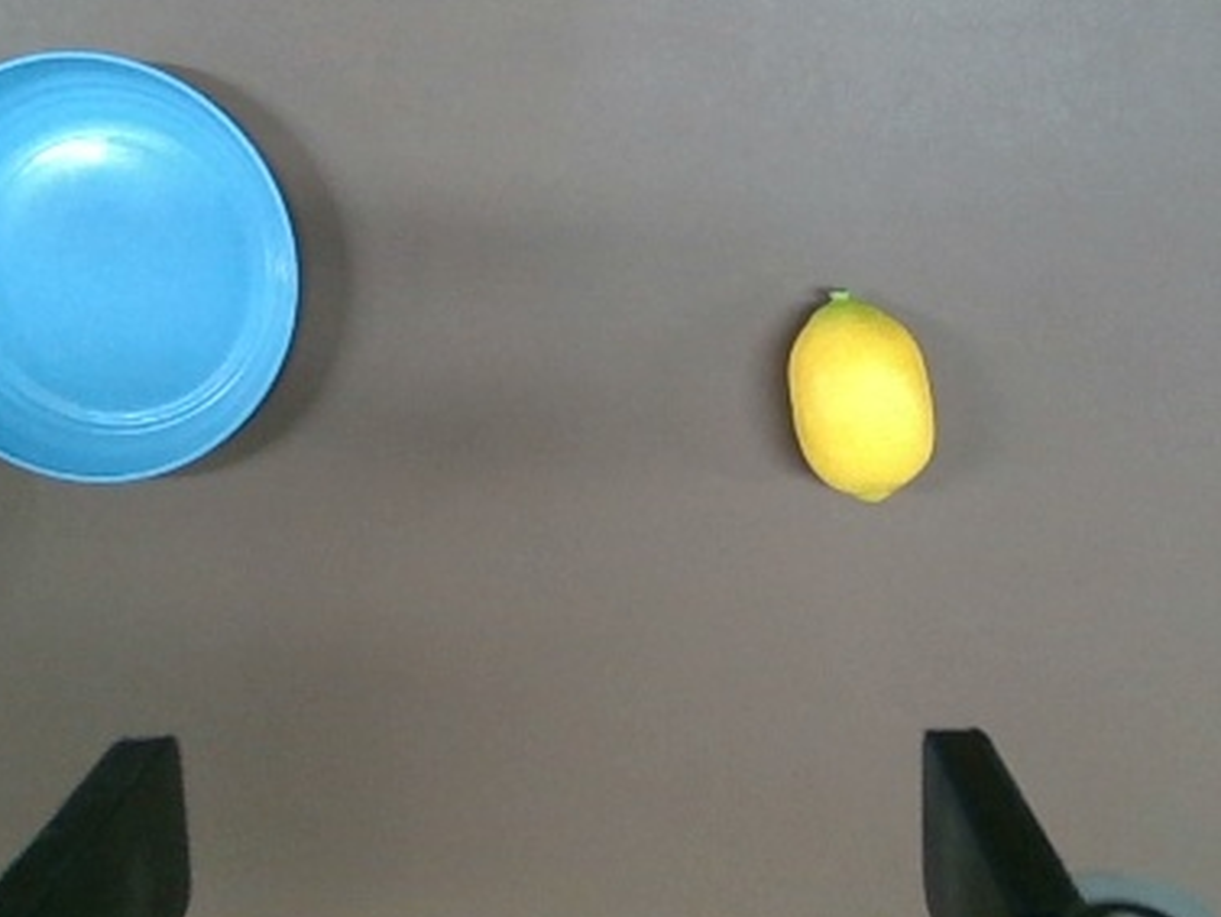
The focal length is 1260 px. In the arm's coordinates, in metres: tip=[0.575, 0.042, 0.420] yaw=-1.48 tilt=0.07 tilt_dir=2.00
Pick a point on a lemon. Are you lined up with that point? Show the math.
Lemon: at (859, 371)
Spot straight below the gripper: (669, 294)
Error right in the picture: about 0.083 m
Error up in the picture: about -0.026 m
Picture right, in the arm's axes = (cos(yaw), sin(yaw)) = (cos(-1.48), sin(-1.48)) = (0.091, -0.996)
Picture up, in the arm's axes = (-sin(yaw), cos(yaw)) = (0.996, 0.091)
Move = error right * picture right + error up * picture up = 0.083 * (0.091, -0.996) + (-0.026) * (0.996, 0.091) = (-0.018, -0.085) m
Target = tip + move = (0.575, 0.042) + (-0.018, -0.085) = (0.557, -0.043) m
Distance to move = sqrt((-0.018)^2 + (-0.085)^2) = 0.087 m
Lined up (within 0.02 m)? 0.087 >= 0.02, so no
